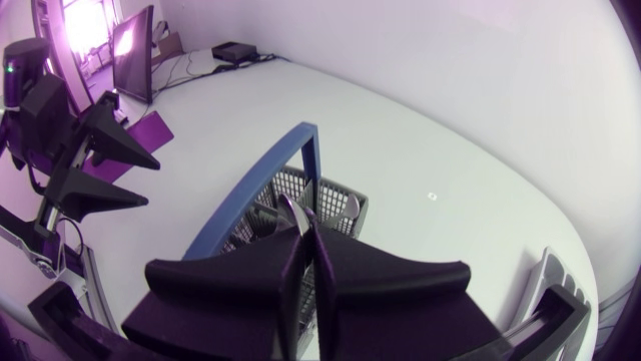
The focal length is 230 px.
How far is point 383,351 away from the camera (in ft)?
0.097

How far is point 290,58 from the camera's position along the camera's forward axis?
0.855 m

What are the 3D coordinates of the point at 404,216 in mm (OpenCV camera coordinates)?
(164, 83, 375)

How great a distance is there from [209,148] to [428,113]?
0.598 m

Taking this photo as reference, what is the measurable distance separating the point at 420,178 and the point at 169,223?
50.4cm

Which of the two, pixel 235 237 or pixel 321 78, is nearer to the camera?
pixel 235 237

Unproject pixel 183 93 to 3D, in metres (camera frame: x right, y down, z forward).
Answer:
(-0.476, -0.281, 0.722)

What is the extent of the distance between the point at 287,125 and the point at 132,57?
0.762 m

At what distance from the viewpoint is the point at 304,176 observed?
0.957ft

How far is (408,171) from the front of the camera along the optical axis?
1.458ft

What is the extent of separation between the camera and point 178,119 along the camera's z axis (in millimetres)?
600

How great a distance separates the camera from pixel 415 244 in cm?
33.6

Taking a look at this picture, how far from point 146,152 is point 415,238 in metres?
0.390

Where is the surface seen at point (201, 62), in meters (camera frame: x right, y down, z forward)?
(-0.540, -0.525, 0.944)

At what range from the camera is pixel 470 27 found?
1.175 feet

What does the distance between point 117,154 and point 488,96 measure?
0.698m

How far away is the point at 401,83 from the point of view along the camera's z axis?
23.54 inches

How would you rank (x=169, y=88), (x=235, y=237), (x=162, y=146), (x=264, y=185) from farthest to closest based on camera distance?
1. (x=169, y=88)
2. (x=162, y=146)
3. (x=235, y=237)
4. (x=264, y=185)

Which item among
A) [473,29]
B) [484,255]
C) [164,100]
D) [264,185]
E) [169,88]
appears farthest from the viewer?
[169,88]

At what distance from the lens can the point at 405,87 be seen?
1.961ft

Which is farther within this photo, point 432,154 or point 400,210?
point 432,154

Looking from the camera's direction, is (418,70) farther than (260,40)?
No

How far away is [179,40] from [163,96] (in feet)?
4.677
